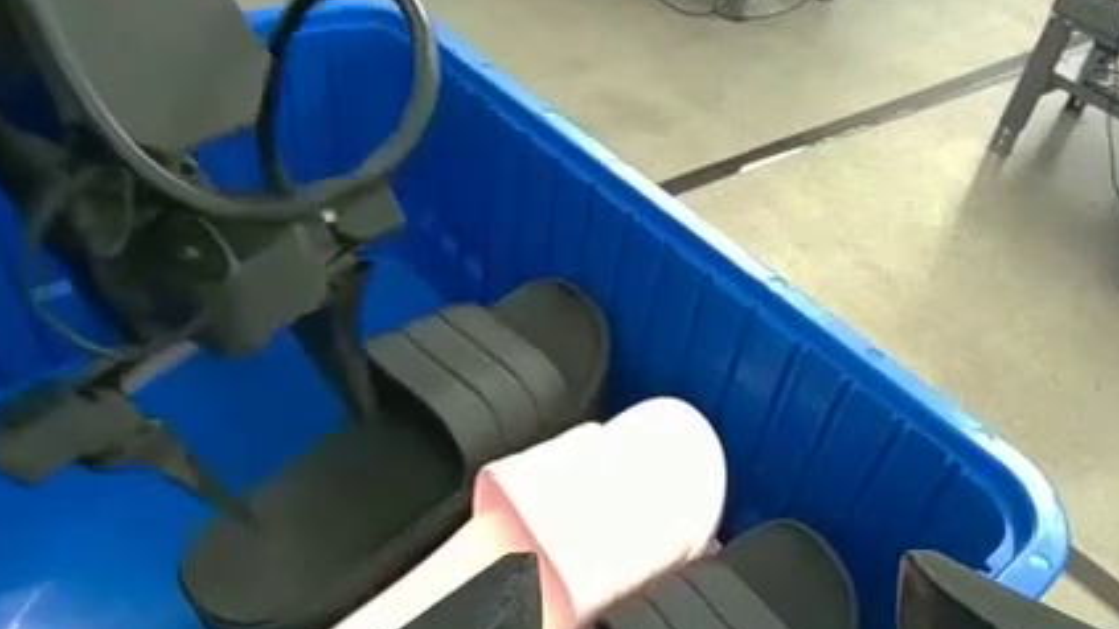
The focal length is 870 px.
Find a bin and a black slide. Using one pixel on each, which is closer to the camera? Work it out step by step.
Bin: at (953, 484), depth ≈ 39.9 cm
Black slide: at (390, 471), depth ≈ 45.4 cm
Depths: 39.9 < 45.4
Answer: bin
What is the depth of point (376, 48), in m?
0.599
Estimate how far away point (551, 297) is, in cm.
54.1
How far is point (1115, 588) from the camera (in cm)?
181.1
